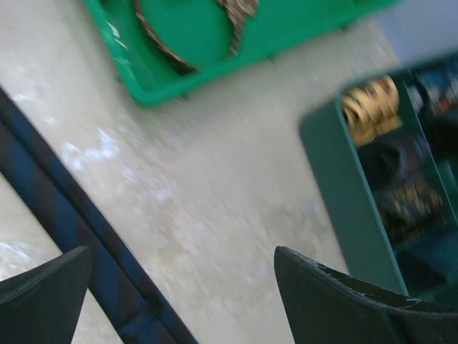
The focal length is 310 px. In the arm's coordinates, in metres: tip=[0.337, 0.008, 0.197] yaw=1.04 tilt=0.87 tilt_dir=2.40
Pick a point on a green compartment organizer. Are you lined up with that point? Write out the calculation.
Green compartment organizer: at (190, 23)
Where the gripper would land if lowered straight down: (138, 228)
Offset right in the image ≈ 0.059 m
Offset up in the image ≈ 0.239 m
Image right, in the arm's axes = (cos(yaw), sin(yaw)) = (cos(1.04), sin(1.04)) = (0.506, 0.862)
Image up, in the arm's axes = (-sin(yaw), cos(yaw)) = (-0.862, 0.506)
Move = offset right × image right + offset up × image up = 0.059 × (0.506, 0.862) + 0.239 × (-0.862, 0.506) = (-0.176, 0.172) m
New position = tip + move = (0.337, 0.008) + (-0.176, 0.172) = (0.161, 0.180) m
Distance to move = √((-0.176)² + 0.172²) = 0.246 m
Lined up (within 0.02 m)? 0.246 ≥ 0.02, so no
